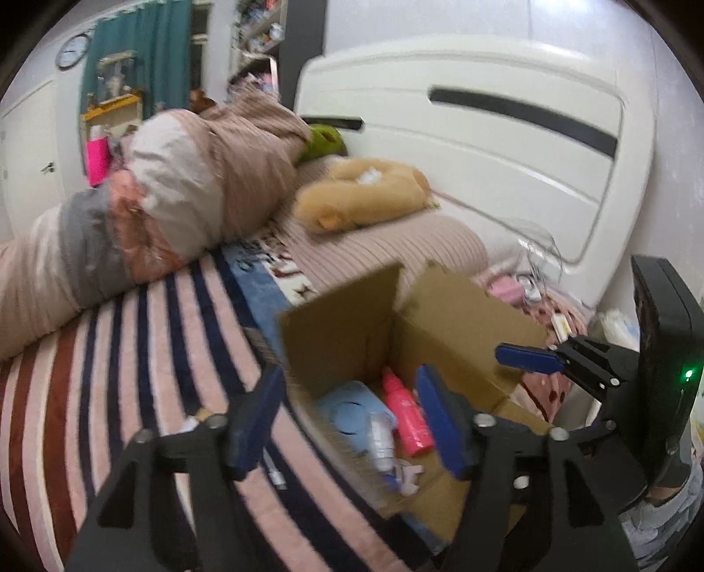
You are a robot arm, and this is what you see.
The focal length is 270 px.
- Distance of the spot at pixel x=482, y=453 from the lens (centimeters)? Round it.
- Around 7cm
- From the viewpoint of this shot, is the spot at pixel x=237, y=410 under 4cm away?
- No
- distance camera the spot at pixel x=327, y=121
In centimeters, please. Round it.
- Around 100cm
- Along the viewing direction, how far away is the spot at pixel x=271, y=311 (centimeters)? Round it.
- Around 45cm
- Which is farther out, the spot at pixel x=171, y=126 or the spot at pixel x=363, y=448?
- The spot at pixel x=171, y=126
